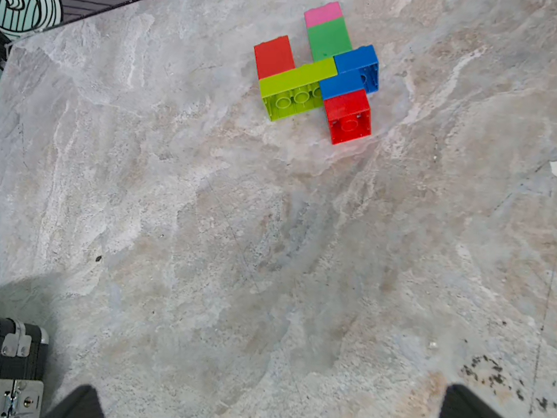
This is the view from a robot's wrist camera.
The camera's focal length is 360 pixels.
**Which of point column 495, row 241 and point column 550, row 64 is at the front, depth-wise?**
point column 495, row 241

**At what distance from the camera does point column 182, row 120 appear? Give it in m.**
0.352

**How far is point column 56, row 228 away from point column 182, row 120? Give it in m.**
0.154

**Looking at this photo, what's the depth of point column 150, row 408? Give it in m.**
0.255

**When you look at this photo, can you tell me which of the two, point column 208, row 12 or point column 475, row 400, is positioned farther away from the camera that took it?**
point column 208, row 12

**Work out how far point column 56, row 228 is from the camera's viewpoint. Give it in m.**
0.339

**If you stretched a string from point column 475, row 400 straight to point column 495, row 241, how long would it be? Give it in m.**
0.184

